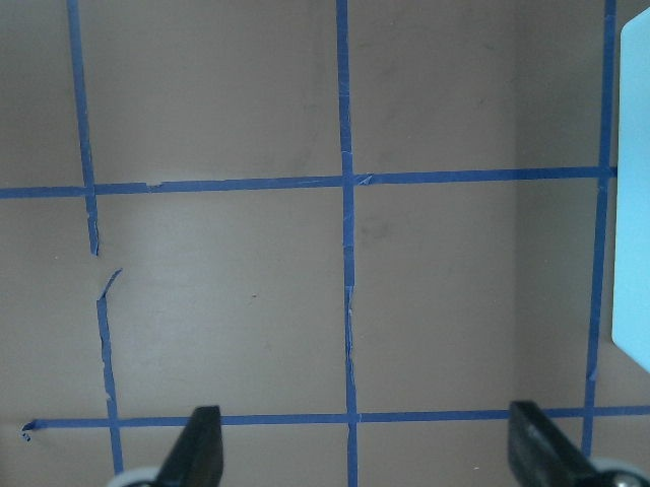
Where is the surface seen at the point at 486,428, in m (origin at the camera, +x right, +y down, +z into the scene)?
(0.163, 0.189, 0.481)

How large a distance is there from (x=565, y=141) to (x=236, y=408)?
0.411 m

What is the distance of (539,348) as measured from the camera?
1.529 feet

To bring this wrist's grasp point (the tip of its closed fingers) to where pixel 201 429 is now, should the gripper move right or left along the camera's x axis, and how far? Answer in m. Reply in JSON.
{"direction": "left", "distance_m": 0.046}

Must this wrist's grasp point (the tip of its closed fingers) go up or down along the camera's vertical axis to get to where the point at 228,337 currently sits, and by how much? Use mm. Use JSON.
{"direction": "down", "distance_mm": 36}

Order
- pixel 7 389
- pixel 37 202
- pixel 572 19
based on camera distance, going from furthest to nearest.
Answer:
pixel 7 389 → pixel 37 202 → pixel 572 19

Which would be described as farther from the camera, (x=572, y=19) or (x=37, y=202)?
(x=37, y=202)

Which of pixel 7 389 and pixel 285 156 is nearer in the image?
pixel 285 156

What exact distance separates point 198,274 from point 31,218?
0.557ft

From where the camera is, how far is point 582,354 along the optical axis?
46.6 centimetres

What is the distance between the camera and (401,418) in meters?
0.482

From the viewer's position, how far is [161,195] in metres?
0.450

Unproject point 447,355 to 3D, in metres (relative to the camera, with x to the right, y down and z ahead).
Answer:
(0.119, 0.111, 0.470)

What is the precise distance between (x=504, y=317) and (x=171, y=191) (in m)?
0.344

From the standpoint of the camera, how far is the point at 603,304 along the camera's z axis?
1.501ft

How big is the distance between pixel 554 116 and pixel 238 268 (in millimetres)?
327

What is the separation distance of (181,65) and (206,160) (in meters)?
0.088

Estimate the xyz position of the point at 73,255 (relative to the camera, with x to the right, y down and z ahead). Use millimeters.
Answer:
(-248, 11, 462)

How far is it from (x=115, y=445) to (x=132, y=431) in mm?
26

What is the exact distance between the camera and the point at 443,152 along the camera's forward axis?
43.8 centimetres

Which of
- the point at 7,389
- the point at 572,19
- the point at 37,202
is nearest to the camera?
the point at 572,19

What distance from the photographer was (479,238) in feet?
1.477

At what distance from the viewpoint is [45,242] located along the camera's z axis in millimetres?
461

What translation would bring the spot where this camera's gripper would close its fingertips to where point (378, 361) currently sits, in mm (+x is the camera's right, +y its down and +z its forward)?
(39, 61, 312)

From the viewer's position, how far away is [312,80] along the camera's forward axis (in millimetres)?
430

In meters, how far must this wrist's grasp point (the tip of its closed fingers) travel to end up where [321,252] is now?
0.300
